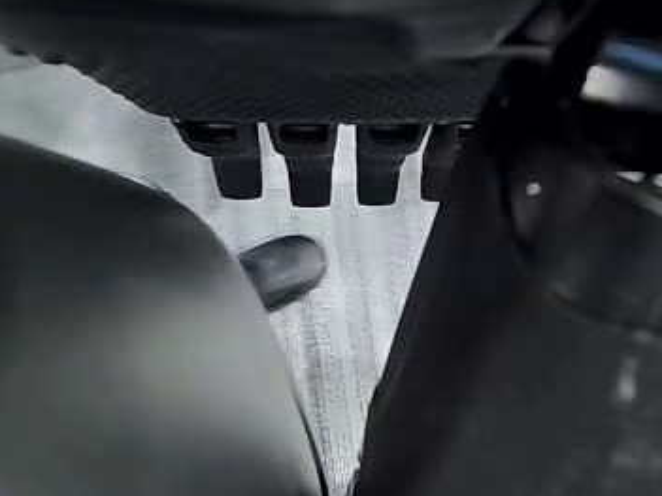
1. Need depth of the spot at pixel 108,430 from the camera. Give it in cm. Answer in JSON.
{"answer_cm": 7.7}
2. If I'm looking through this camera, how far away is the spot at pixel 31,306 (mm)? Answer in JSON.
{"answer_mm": 80}
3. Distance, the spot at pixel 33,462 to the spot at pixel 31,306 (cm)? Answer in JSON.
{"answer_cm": 2.2}
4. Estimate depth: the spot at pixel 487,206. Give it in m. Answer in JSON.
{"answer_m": 0.055}
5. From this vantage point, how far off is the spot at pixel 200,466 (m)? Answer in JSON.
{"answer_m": 0.084}
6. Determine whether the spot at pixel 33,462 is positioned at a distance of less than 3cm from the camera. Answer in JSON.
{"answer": false}
